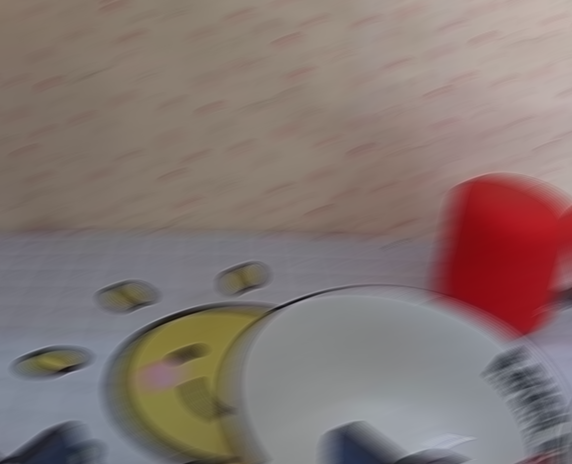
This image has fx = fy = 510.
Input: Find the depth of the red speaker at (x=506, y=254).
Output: I'd estimate 264 mm.
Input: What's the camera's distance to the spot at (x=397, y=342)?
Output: 197 mm from the camera.
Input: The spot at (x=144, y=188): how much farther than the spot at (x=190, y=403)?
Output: About 142 mm.
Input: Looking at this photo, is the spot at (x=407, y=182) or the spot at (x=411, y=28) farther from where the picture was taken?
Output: I'd go with the spot at (x=407, y=182).
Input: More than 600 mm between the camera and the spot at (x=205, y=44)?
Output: no
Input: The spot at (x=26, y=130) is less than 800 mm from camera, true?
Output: yes
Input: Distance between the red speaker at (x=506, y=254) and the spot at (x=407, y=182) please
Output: That's roughly 130 mm.
